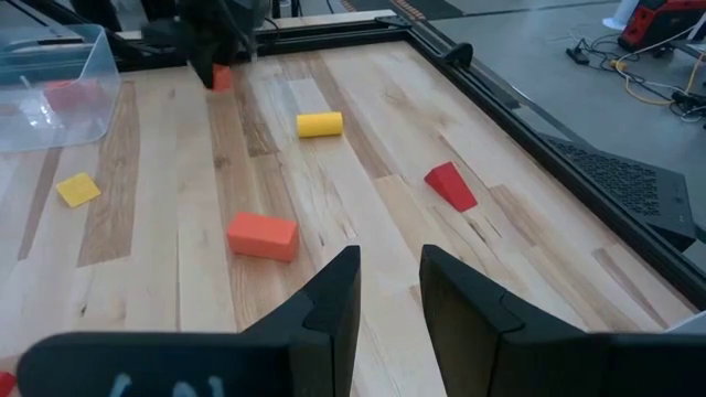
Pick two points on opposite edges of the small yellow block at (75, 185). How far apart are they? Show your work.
Physical span ≈ 3.2 cm
Edges: (71, 176), (84, 202)
Span in pixels = sqrt((84 - 71)^2 + (202 - 176)^2) = 29 px
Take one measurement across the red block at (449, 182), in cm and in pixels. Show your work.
Physical span ≈ 6.2 cm
Edges: (434, 167), (472, 205)
Span in pixels = sqrt((472 - 434)^2 + (205 - 167)^2) = 54 px
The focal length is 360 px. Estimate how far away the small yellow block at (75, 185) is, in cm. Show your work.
Distance from the camera = focal length * physical span / span in pixels = 360 * 3.2 / 29 = 39.7 cm
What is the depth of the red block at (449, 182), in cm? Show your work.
Distance from the camera = focal length * physical span / span in pixels = 360 * 6.2 / 54 = 41.3 cm
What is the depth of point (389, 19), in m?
0.776
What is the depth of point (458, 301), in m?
0.074
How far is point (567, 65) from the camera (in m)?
2.803
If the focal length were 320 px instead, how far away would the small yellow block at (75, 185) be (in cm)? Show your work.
Distance from the camera = focal length * physical span / span in pixels = 320 * 3.2 / 29 = 35.3 cm
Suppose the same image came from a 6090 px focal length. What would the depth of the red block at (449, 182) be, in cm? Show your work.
Distance from the camera = focal length * physical span / span in pixels = 6090 * 6.2 / 54 = 699.2 cm
